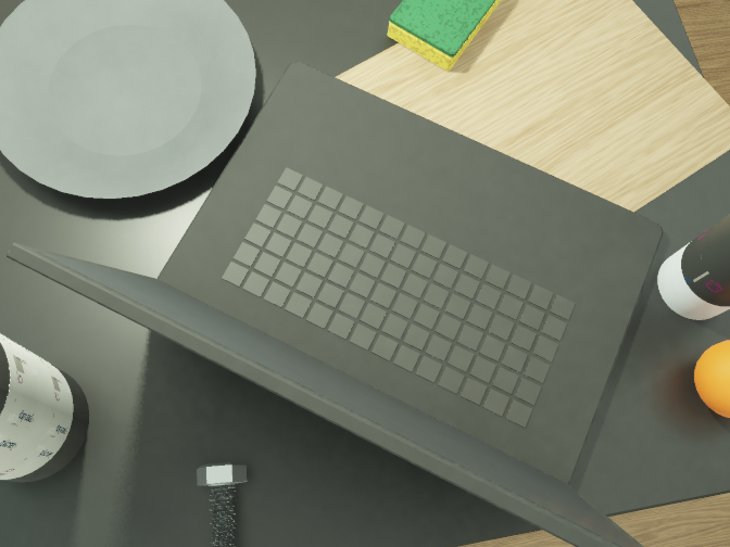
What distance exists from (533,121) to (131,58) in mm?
366

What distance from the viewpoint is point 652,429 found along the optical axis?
0.573m

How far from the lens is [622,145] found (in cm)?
65.2

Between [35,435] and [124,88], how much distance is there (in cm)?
32.4

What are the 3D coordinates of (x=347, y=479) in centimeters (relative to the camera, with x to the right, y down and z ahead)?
(-1.4, 15.5, 54.3)

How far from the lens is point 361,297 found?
0.577 metres

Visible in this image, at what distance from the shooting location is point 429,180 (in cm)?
61.5

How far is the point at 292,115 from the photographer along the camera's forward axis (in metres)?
0.625

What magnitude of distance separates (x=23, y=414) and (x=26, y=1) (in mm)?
399

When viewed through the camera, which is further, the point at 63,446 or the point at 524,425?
the point at 524,425

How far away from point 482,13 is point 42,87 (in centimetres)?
39.7

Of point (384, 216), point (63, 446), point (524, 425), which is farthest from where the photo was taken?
point (384, 216)

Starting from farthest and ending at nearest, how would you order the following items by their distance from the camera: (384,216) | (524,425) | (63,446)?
(384,216)
(524,425)
(63,446)

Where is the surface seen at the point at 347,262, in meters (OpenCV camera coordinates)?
(-0.015, -0.009, 0.584)

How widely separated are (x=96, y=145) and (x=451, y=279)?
1.059ft

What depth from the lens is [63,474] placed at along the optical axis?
1.731ft

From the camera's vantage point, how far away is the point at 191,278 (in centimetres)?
57.1

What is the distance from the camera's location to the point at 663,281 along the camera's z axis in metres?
0.604

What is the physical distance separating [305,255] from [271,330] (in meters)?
0.068

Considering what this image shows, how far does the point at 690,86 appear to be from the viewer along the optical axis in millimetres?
678

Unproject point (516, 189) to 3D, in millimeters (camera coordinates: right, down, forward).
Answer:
(129, -72, 618)
